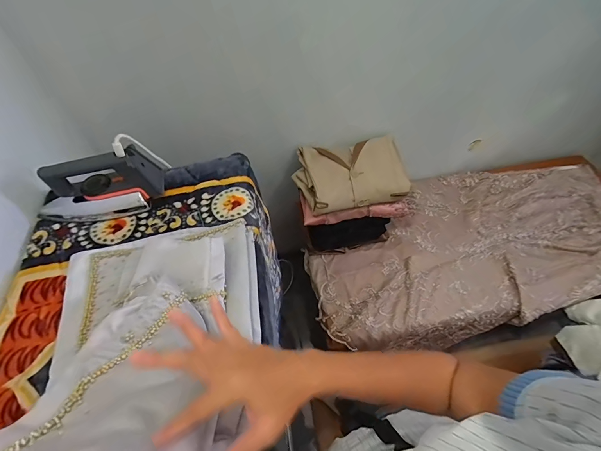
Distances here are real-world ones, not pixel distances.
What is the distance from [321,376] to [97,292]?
37.3 centimetres

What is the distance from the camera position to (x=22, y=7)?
77.8 centimetres

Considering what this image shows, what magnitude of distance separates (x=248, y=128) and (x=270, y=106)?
0.109m

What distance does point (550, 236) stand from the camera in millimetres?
1010

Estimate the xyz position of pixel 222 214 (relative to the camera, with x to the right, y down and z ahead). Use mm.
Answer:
(-143, -20, 558)

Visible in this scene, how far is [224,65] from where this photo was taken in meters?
0.852

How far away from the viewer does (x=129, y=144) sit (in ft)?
1.751

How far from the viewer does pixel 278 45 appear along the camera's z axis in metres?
0.760

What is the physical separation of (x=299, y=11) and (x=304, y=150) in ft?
1.161

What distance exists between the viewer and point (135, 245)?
1.660 ft

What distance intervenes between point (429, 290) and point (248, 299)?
2.219 ft

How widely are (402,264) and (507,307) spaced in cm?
31.7

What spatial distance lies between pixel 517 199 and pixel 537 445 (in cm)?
113.7

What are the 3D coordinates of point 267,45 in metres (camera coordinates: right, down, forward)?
(-0.084, -0.460, 0.777)

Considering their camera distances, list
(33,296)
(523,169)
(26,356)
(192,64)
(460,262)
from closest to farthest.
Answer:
(26,356) → (33,296) → (192,64) → (460,262) → (523,169)

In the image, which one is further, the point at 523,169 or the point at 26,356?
the point at 523,169

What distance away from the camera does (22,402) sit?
0.394 metres

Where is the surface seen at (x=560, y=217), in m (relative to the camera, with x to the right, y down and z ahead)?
(0.885, -0.026, 1.036)

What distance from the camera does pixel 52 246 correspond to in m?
0.532

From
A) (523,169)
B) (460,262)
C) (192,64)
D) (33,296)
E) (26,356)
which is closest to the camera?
(26,356)

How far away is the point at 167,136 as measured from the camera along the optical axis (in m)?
0.959

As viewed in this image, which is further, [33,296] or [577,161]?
[577,161]

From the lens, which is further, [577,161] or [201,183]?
[577,161]
